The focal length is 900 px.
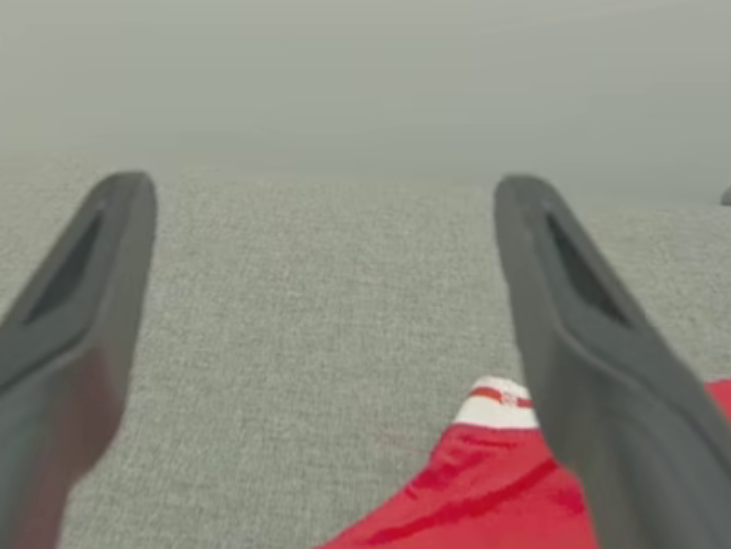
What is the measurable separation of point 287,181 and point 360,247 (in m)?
0.077

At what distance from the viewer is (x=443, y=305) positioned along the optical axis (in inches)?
13.60

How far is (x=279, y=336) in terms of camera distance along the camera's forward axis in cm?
32.6

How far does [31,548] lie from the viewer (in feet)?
0.237

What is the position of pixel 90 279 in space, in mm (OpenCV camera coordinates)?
(-27, 0, 88)

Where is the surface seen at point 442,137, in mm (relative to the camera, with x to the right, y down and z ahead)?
(63, -112, 727)

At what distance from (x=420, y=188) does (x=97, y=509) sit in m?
0.241

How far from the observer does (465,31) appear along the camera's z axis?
26.55 inches

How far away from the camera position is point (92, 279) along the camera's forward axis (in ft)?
0.289

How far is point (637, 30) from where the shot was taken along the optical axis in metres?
0.660

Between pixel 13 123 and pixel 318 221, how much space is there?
476 millimetres

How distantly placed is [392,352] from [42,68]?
54.0cm

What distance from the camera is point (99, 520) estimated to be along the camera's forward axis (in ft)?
0.840

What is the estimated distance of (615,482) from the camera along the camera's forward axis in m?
0.075

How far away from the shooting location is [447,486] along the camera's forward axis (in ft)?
0.838

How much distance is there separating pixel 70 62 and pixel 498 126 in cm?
36.0

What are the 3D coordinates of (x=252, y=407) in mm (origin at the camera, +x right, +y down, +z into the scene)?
(-36, 42, 294)
